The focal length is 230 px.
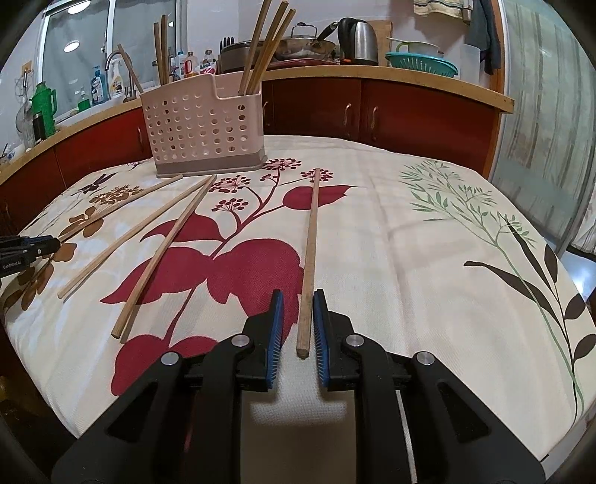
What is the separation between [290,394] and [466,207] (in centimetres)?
27.3

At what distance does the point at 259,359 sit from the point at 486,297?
157mm

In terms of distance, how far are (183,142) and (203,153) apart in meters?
0.037

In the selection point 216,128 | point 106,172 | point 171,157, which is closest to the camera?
point 216,128

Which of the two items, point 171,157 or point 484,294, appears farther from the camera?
point 171,157

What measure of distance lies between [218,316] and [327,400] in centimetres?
7.6

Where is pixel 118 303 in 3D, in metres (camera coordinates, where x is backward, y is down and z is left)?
(-0.124, 0.046, 0.131)

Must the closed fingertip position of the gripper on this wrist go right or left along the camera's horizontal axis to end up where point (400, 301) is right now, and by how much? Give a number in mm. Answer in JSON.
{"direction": "right", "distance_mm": 61}

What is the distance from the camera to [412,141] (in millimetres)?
522

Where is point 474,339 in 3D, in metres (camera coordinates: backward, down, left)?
(-0.098, 0.060, -0.106)

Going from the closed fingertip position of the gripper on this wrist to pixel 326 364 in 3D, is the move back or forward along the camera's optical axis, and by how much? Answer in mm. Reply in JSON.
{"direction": "back", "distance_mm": 60}

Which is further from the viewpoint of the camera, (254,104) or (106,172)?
(106,172)

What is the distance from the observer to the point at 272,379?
6.9 cm

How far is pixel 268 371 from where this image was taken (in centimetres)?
6.8

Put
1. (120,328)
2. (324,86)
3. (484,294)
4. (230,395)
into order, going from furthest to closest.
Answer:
(324,86) → (484,294) → (120,328) → (230,395)

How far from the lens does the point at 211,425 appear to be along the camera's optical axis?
0.136ft

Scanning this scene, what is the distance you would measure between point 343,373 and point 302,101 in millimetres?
777

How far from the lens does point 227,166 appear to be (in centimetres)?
30.2

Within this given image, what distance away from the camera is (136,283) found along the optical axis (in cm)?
14.0

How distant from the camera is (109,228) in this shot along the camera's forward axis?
7.99 inches

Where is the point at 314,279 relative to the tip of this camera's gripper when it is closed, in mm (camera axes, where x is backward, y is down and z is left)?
(-16, -11, -9)

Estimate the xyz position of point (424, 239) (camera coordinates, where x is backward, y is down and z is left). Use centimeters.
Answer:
(-17.5, 0.0, -10.7)

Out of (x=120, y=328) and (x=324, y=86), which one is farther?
(x=324, y=86)

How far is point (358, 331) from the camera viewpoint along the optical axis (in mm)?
114

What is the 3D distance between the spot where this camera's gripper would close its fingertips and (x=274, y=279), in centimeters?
2.6

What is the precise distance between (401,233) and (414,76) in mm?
497

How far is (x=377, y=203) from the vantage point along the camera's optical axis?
8.79 inches
